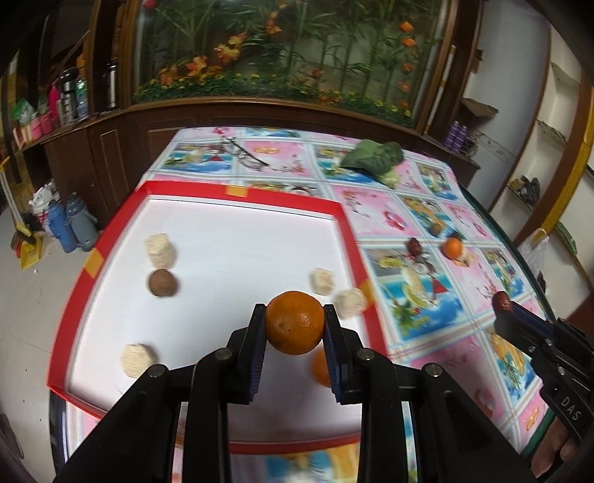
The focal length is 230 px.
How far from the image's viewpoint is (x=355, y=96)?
1027 millimetres

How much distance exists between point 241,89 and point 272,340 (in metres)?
1.188

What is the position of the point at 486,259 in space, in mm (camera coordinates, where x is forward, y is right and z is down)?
(312, 353, 14)

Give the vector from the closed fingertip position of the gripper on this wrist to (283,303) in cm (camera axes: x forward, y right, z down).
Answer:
(-2.0, -0.5, -1.0)

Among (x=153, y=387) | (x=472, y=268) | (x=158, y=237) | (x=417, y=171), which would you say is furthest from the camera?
(x=417, y=171)

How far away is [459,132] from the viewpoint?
3.376 ft

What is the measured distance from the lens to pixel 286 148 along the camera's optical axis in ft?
1.369

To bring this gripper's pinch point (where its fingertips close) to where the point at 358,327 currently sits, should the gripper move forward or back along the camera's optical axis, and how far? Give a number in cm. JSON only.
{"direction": "forward", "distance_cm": 5.4}

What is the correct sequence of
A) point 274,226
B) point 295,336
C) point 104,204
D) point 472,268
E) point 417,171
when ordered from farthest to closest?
point 104,204, point 417,171, point 472,268, point 274,226, point 295,336

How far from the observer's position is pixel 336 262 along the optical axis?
23.5 cm

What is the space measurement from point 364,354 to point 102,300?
0.203 meters

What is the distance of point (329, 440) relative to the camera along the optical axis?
0.113 meters

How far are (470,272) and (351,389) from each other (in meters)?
0.326

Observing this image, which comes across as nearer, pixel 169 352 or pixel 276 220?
pixel 169 352

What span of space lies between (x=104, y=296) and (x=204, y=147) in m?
0.336

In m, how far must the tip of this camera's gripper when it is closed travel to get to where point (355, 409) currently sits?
0.092

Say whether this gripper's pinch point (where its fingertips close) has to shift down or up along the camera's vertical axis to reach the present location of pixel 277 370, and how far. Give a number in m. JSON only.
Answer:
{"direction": "down", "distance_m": 0.049}

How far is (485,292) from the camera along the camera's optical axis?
0.252 m

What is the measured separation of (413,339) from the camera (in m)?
0.189

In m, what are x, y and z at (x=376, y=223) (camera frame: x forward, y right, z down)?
(0.307, 0.116, -0.040)

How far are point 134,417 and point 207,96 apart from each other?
121.5 centimetres

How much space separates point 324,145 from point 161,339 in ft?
1.468

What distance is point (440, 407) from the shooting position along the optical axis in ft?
0.153

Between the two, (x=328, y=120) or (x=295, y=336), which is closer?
(x=295, y=336)

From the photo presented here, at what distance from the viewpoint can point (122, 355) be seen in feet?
0.358

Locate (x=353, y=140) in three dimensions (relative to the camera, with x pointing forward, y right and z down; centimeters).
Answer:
(47.6, 13.7, -25.9)

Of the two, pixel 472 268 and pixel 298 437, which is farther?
pixel 472 268
